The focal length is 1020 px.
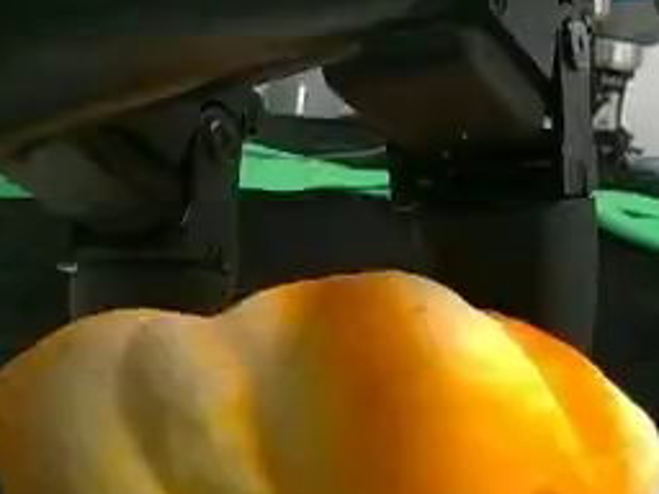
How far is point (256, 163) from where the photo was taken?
2.803ft

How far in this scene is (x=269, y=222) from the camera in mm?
807

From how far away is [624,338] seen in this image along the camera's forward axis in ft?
2.506

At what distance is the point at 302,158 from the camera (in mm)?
901

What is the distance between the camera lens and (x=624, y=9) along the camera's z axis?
1228mm

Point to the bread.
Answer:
[312,451]
